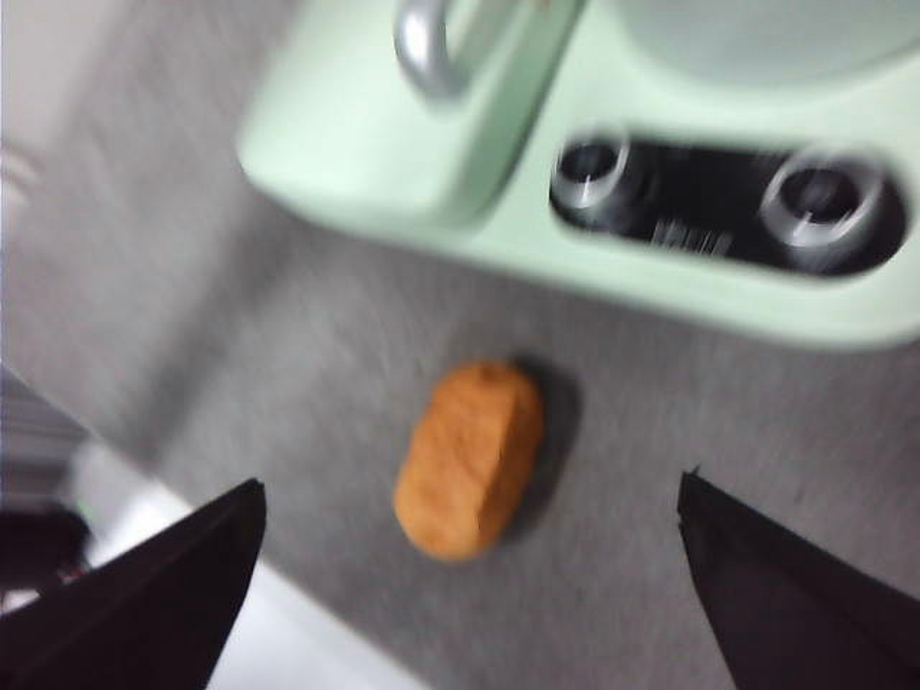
Q: Next: overall length of the orange-brown potato.
[A] 0.092 m [B] 0.146 m
A: A
Q: gripper aperture needed for the orange-brown potato?
[A] 0.057 m [B] 0.086 m [C] 0.200 m [D] 0.131 m
A: A
Q: What's the depth to the orange-brown potato?
[A] 0.285 m [B] 0.079 m [C] 0.041 m [D] 0.150 m
A: A
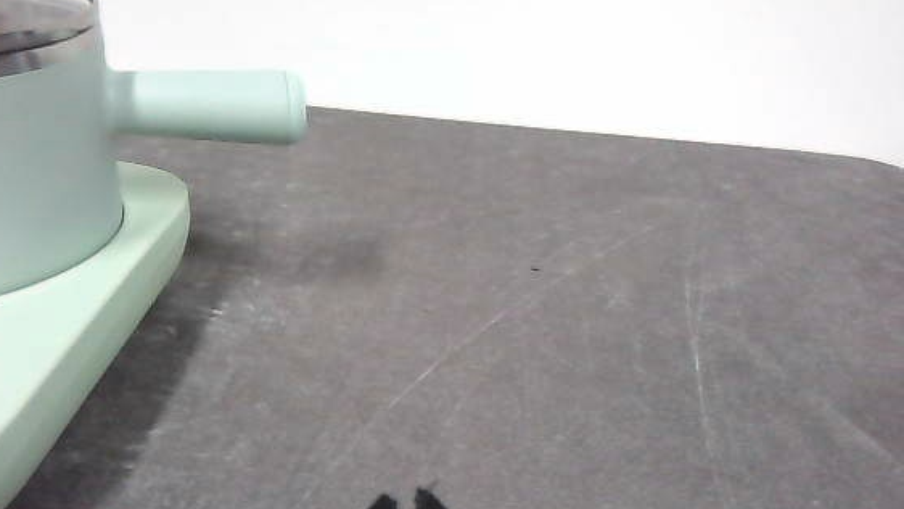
Q: Next: overall length of the protruding handle at 258,105.
[A] 0.157 m [B] 0.080 m
A: B
Q: gripper aperture needed for the protruding handle at 258,105?
[A] 0.028 m [B] 0.043 m [C] 0.108 m [D] 0.068 m
A: A
Q: What's the depth to the protruding handle at 258,105?
[A] 0.071 m [B] 0.313 m [C] 0.149 m [D] 0.659 m
A: B
